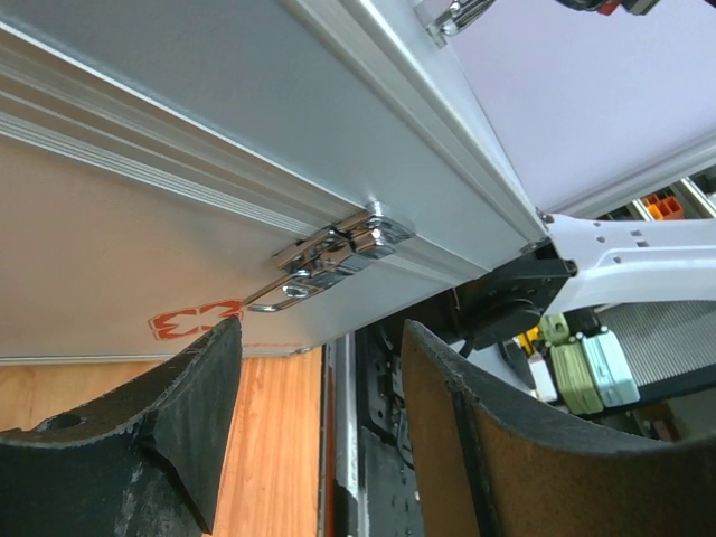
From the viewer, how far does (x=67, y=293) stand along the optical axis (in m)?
0.127

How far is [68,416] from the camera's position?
7.3 cm

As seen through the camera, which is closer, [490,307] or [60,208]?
[60,208]

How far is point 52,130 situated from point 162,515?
2.61 inches

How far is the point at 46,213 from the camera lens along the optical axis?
0.096 meters

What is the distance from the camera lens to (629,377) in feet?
12.210

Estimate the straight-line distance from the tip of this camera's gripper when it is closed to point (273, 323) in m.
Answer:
0.074

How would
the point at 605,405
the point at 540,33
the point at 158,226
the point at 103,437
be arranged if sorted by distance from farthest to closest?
the point at 605,405
the point at 540,33
the point at 158,226
the point at 103,437

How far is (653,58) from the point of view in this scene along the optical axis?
58.3 centimetres

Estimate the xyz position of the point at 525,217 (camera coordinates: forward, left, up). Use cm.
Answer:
(19.5, -6.5, 2.0)

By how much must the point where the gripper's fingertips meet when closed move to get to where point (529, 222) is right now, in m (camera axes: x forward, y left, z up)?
(0.052, -0.081, 0.038)

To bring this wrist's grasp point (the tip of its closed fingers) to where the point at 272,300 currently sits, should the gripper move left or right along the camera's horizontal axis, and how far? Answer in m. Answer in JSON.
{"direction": "left", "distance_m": 0.020}

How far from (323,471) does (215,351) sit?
0.196m

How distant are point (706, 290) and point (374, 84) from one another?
0.382 m

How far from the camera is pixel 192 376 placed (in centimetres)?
9.4

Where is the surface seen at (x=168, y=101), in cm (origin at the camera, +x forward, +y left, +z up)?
(8.3, 3.3, 2.9)

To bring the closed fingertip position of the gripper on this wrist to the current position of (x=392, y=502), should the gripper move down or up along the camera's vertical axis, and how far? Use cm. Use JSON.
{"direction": "down", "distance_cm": 13.8}

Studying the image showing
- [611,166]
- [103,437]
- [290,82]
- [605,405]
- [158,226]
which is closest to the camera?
[103,437]

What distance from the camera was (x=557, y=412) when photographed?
0.277ft

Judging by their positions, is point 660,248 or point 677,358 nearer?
point 660,248

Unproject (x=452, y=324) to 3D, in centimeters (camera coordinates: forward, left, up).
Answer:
(36.8, -7.0, -4.2)

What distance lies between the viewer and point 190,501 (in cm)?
8.8

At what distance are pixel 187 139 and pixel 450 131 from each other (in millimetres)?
65

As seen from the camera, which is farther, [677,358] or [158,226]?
[677,358]

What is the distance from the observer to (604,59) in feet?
1.896

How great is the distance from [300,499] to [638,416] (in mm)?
4315
